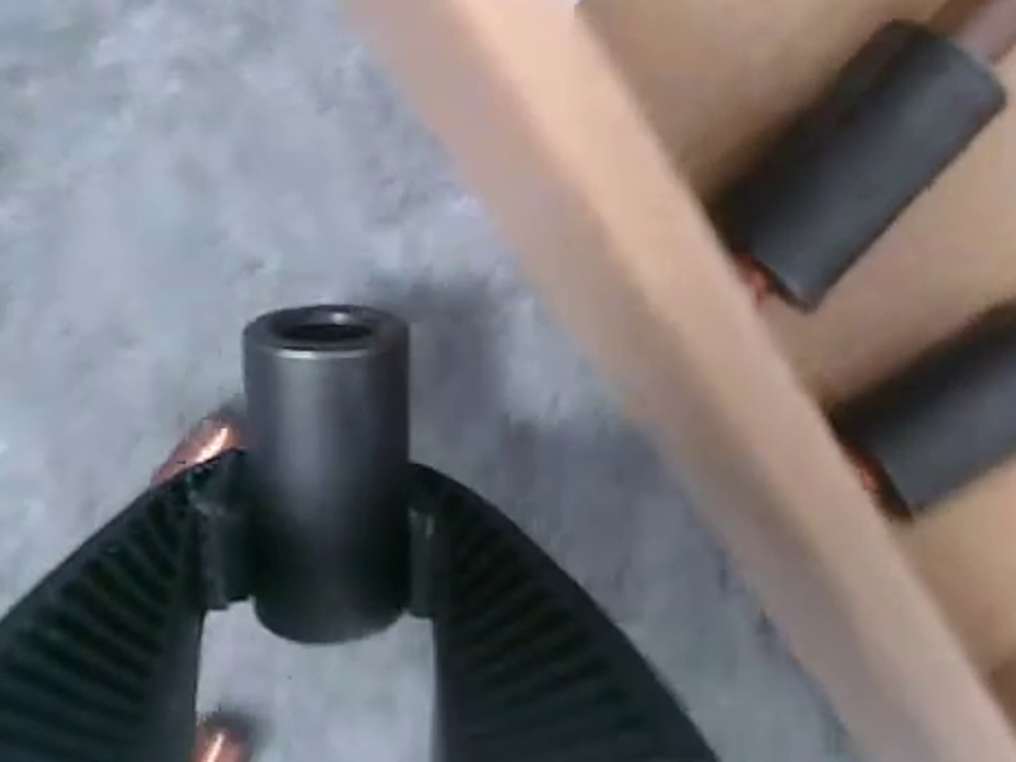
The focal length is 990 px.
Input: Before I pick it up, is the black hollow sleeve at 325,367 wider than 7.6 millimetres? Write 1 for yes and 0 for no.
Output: 1
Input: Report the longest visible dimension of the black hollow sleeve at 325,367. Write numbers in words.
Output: thirty-nine millimetres
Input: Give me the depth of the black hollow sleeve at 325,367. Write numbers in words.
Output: one hundred two millimetres
